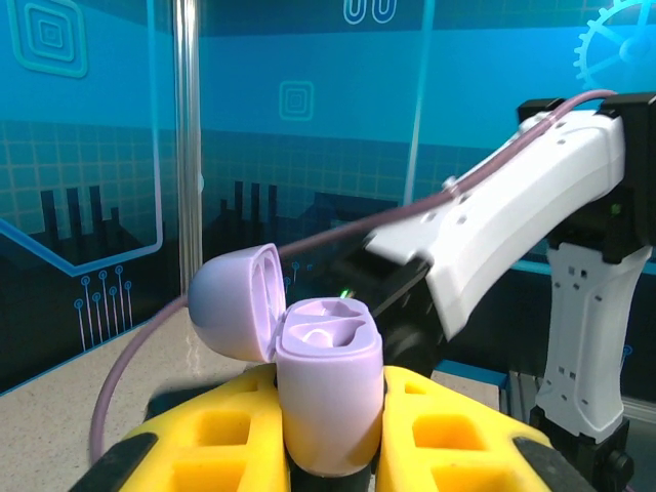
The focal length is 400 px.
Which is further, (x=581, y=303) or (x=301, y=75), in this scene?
(x=301, y=75)

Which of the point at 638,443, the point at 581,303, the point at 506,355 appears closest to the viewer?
the point at 581,303

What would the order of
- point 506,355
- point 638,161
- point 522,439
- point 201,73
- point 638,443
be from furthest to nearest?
1. point 201,73
2. point 506,355
3. point 638,443
4. point 638,161
5. point 522,439

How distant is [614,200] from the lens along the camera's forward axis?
0.937 feet

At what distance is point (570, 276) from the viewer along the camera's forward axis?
0.339m

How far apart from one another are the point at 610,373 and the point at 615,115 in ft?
0.795

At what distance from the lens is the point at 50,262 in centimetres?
66.6

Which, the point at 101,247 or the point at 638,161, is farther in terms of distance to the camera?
the point at 101,247

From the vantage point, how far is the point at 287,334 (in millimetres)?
74

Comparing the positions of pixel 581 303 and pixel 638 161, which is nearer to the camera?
pixel 638 161

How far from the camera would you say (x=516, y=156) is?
0.820ft

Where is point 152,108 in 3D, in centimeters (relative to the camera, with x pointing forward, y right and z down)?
(81.2, -36.0, -28.1)

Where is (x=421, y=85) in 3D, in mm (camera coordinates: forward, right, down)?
(705, 167, -284)

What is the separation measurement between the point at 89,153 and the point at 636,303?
97.0 centimetres

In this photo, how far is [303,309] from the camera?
88 mm

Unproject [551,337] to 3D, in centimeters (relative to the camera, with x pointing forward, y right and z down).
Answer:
(37.7, 21.3, 8.8)

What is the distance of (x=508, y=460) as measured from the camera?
57 millimetres

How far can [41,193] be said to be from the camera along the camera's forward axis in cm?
63.6

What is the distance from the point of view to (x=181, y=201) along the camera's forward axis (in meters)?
0.921

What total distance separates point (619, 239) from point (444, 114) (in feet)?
1.535

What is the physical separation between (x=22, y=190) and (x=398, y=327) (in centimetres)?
67.0

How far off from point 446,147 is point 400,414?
0.704 meters

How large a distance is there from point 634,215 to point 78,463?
632 millimetres
